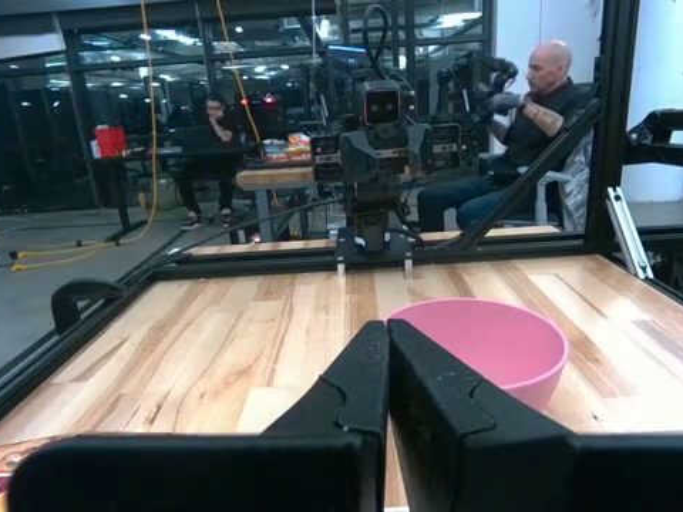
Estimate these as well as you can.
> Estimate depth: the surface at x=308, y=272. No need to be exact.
Approximately 76 cm.
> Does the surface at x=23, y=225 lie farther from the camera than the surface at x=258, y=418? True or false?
True
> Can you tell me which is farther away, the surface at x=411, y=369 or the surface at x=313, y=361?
The surface at x=313, y=361 is more distant.
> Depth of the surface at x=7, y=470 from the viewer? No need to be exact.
Close to 17 cm.
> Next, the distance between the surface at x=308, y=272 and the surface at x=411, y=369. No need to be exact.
Estimated: 69 cm.
